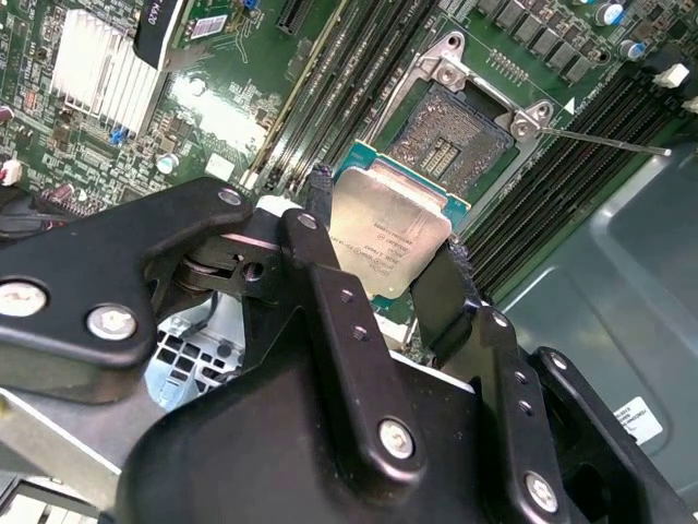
Query: which of the surface at column 244, row 390 and the cpu at column 386, row 251 does the camera see from farther away
[1] the surface at column 244, row 390 [2] the cpu at column 386, row 251
Result: [2] the cpu at column 386, row 251
Query: What's the straight distance from the cpu at column 386, row 251 over to the open socket at column 457, row 129?
[1] 9.9 centimeters [2] 18.7 centimeters
Result: [1] 9.9 centimeters
Query: If I'm looking through this camera, how far away is the open socket at column 457, row 129?
[1] 2.6 centimeters [2] 5.3 centimeters [3] 21.5 centimeters [4] 10.6 centimeters
Result: [3] 21.5 centimeters
Query: From the camera's point of view, is the surface at column 374, row 366 or the surface at column 689, row 200 farther away?
[1] the surface at column 374, row 366 [2] the surface at column 689, row 200
Result: [2] the surface at column 689, row 200
Query: please estimate depth for the surface at column 534, row 397
[1] 4.2 centimeters [2] 6.1 centimeters [3] 12.9 centimeters [4] 8.9 centimeters
Result: [4] 8.9 centimeters
Query: From the viewpoint of this shot, is the surface at column 327, row 111 under 52 centimeters away?
[1] No [2] Yes
Result: [2] Yes
